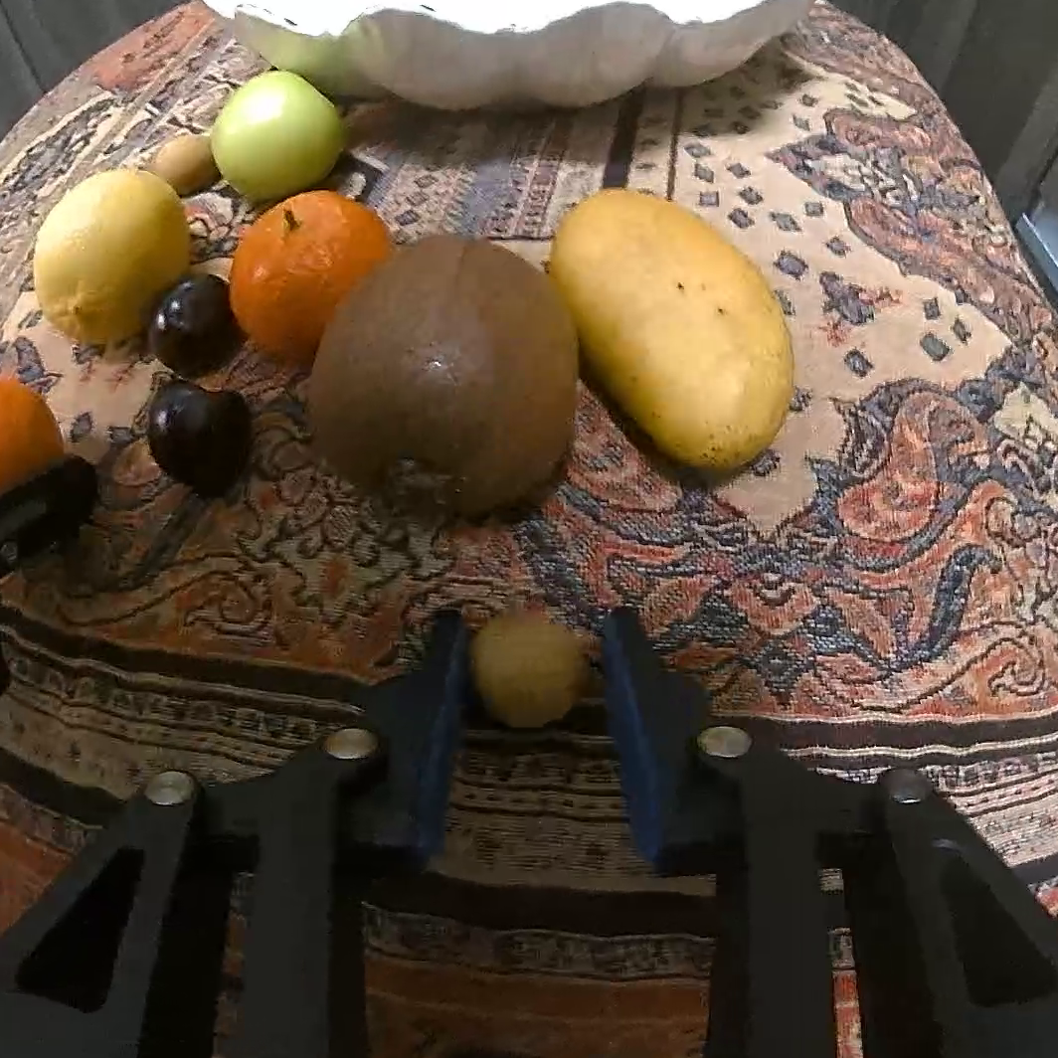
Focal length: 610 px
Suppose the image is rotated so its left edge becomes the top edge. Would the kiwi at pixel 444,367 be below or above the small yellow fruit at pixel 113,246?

Below

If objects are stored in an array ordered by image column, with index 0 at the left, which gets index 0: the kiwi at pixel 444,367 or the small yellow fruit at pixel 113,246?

The small yellow fruit

